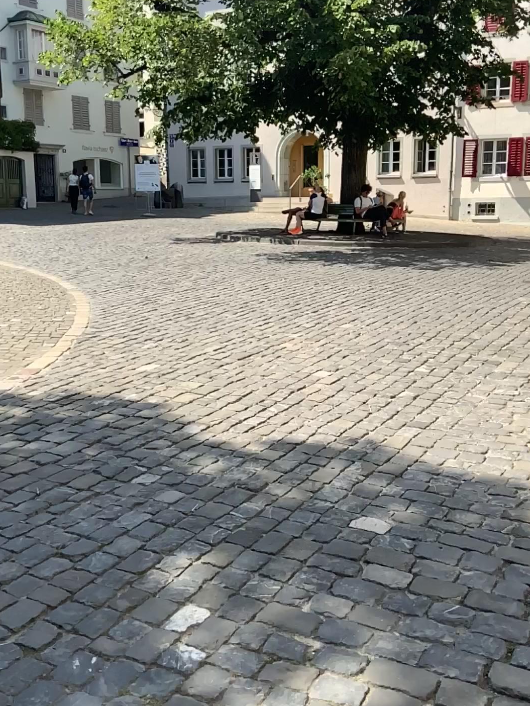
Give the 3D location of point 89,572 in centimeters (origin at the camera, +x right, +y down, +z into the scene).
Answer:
(-67, 84, 309)

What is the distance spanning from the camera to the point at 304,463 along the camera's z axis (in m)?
4.19

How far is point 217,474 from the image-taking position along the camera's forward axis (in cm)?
405

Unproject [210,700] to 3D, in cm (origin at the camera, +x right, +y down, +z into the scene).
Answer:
(-16, 101, 233)

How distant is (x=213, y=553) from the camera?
323cm

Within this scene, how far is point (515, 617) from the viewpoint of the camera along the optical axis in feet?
9.06

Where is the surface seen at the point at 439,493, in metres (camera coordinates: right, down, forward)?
(0.83, 0.67, 3.81)

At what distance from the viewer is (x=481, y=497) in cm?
376

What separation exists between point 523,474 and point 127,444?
6.95ft

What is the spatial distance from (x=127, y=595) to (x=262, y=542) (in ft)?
2.09

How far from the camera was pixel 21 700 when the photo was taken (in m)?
2.35

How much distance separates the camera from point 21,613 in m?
2.81

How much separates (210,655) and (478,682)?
2.70 feet

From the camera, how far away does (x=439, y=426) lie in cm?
476

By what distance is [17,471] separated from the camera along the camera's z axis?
4.12 meters

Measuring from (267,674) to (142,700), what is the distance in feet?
1.24
